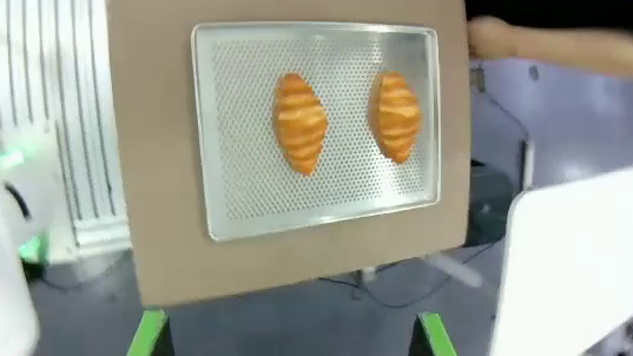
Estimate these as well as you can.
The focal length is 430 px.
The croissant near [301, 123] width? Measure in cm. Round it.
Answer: 7 centimeters.
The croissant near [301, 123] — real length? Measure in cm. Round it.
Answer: 14 centimeters.
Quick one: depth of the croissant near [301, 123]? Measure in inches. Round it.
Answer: 23 inches.
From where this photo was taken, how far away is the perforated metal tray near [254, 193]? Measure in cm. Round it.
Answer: 62 centimeters.
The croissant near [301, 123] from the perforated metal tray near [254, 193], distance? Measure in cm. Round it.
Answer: 13 centimeters.
